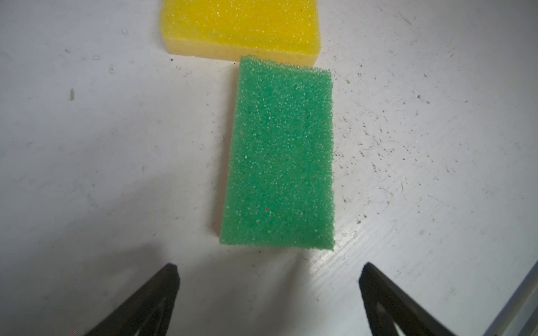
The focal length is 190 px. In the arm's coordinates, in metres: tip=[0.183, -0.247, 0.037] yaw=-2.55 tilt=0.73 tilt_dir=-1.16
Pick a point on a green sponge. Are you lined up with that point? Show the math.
Green sponge: at (279, 205)
Spot straight below the gripper: (258, 259)
Gap right in the picture: about 0.010 m
Gap up in the picture: about 0.031 m
Picture right, in the arm's axes = (cos(yaw), sin(yaw)) = (cos(-2.55), sin(-2.55)) = (-0.830, -0.558)
Picture up, in the arm's axes = (-sin(yaw), cos(yaw)) = (0.558, -0.830)
Move = gap right * picture right + gap up * picture up = 0.010 * (-0.830, -0.558) + 0.031 * (0.558, -0.830) = (0.009, -0.031) m
Goal = tip + move = (0.183, -0.247) + (0.009, -0.031) = (0.192, -0.278) m
Distance to move = sqrt(0.009^2 + (-0.031)^2) = 0.032 m
Lined up (within 0.02 m)? 0.032 >= 0.02, so no
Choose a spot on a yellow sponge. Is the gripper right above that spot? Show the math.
Yellow sponge: at (223, 29)
Spot straight below the gripper: (258, 259)
Gap right in the picture: about -0.028 m
Gap up in the picture: about 0.144 m
Picture right, in the arm's axes = (cos(yaw), sin(yaw)) = (cos(-2.55), sin(-2.55)) = (-0.830, -0.558)
Picture up, in the arm's axes = (-sin(yaw), cos(yaw)) = (0.558, -0.830)
Move = gap right * picture right + gap up * picture up = -0.028 * (-0.830, -0.558) + 0.144 * (0.558, -0.830) = (0.104, -0.104) m
Goal = tip + move = (0.183, -0.247) + (0.104, -0.104) = (0.287, -0.351) m
Distance to move = sqrt(0.104^2 + (-0.104)^2) = 0.147 m
Lined up (within 0.02 m)? 0.147 >= 0.02, so no
